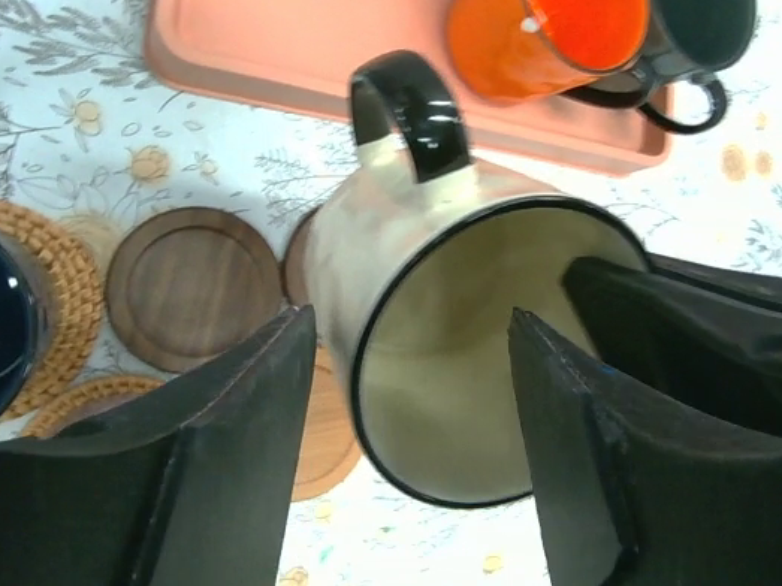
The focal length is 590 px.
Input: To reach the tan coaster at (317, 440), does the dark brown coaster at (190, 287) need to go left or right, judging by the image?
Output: right
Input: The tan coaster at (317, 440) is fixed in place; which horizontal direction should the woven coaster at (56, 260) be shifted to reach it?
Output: right
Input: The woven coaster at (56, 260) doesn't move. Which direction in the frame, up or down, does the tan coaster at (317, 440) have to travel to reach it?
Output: up
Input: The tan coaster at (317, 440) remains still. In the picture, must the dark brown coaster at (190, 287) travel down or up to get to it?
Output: down
